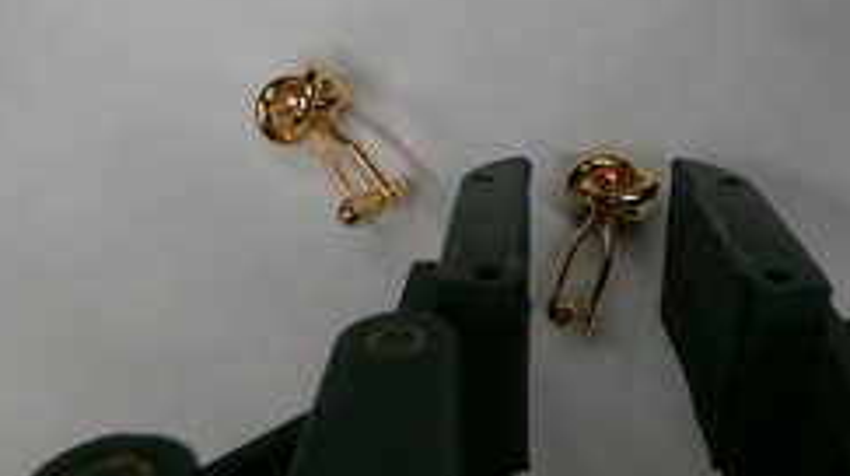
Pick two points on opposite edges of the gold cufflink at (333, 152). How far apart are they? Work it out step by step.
True span ≈ 2.4 cm
Opposite edges: (285, 77), (375, 218)
Apparent span = √((375 − 285)² + (218 − 77)²) = 167 px
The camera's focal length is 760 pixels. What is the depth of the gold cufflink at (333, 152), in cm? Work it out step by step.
Depth = focal length × true span ÷ apparent span = 760 × 2.4 ÷ 167 = 10.9 cm
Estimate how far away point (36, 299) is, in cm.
12.6
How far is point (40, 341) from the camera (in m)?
0.126
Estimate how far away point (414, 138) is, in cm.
11.8
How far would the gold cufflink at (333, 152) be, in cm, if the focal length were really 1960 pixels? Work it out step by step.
Depth = focal length × true span ÷ apparent span = 1960 × 2.4 ÷ 167 = 28.2 cm
